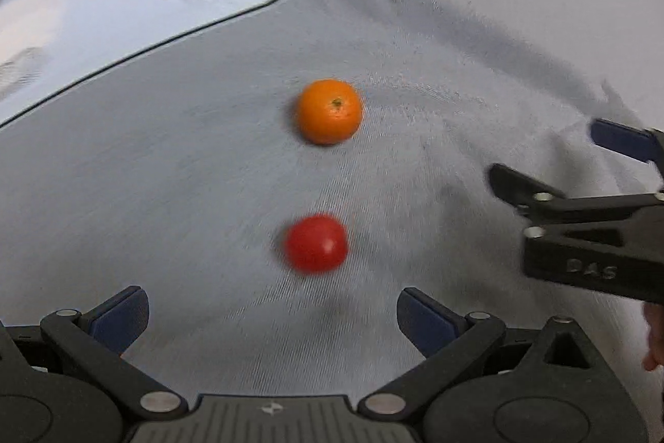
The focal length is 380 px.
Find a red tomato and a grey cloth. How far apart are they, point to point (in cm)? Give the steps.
Red tomato: pixel (316, 240), depth: about 17.8 cm
Grey cloth: pixel (164, 175), depth: about 21.4 cm
Gap across the image: about 8.9 cm
Depth gap = 21.4 - 17.8 = 3.6 cm
Distance = sqrt(gap across the image^2 + depth gap^2) = sqrt(8.9^2 + 3.6^2) = 9.6 cm
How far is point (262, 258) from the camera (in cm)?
19.4
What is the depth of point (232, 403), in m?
0.060
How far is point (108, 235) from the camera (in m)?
0.200
